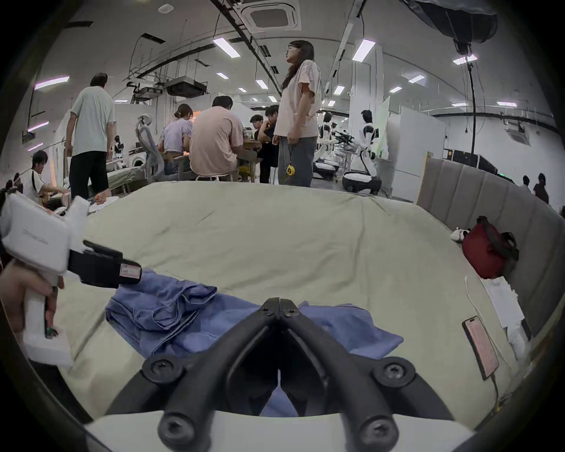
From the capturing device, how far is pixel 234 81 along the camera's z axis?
5221mm

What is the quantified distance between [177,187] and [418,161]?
11.604ft

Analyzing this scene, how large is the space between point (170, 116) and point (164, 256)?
7881 mm

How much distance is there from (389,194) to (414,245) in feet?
9.350

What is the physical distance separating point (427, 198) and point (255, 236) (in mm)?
1076

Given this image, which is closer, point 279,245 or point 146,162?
point 279,245

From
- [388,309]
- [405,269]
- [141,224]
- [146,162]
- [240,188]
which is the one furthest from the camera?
[146,162]

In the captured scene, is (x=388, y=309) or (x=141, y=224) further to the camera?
(x=141, y=224)

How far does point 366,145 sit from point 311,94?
2.029 metres

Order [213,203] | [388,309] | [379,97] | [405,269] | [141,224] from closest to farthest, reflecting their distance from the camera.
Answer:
[388,309] < [405,269] < [141,224] < [213,203] < [379,97]

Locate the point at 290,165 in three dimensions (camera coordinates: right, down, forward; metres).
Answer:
(0.054, -0.433, 1.148)

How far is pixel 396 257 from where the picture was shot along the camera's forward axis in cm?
40.3

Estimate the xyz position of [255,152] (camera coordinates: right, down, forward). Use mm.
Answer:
(-317, -865, 1837)

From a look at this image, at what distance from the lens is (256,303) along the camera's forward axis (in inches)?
10.73

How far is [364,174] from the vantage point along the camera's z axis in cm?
276.5

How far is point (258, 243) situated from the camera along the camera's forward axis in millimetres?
443

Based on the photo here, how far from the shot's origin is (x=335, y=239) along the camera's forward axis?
481 mm

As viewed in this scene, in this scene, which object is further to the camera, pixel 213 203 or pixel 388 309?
pixel 213 203

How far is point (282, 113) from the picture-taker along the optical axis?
1.070 meters

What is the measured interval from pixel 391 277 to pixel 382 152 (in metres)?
3.482

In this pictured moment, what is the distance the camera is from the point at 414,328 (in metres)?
0.209

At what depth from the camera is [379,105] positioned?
395.8 cm

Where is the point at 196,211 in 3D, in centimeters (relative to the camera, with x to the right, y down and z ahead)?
(-33.7, -5.8, 60.3)
